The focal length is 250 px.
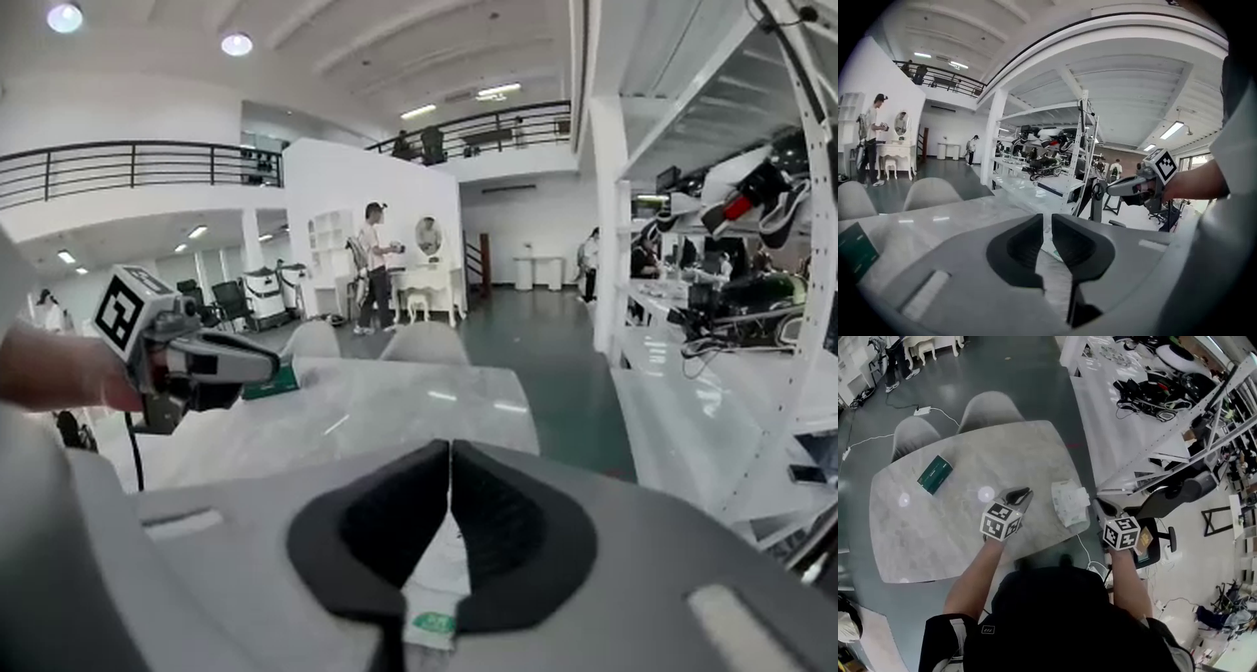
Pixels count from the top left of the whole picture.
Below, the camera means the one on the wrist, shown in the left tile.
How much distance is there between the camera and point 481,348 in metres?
2.70

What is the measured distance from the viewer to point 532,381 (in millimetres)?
1924

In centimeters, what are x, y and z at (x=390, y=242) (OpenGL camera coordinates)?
(-49.4, 152.0, -391.4)

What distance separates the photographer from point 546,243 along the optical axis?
16.204ft

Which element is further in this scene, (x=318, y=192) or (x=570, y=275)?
(x=570, y=275)

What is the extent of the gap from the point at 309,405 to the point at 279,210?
19.801 ft

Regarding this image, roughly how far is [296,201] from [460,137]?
3645 millimetres

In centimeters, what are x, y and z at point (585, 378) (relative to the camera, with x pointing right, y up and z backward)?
(136.5, -37.6, -181.4)

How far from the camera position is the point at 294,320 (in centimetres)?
477.4

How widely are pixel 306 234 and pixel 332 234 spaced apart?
79.5 cm

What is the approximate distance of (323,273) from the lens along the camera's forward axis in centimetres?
468.2

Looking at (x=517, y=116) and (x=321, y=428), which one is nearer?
(x=321, y=428)

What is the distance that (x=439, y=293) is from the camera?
11.780ft

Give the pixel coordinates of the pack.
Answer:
(432, 593)

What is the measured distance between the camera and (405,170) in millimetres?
3414

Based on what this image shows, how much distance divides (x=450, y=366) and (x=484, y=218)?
564.4cm

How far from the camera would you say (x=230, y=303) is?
389.7cm

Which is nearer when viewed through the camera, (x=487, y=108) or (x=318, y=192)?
(x=318, y=192)
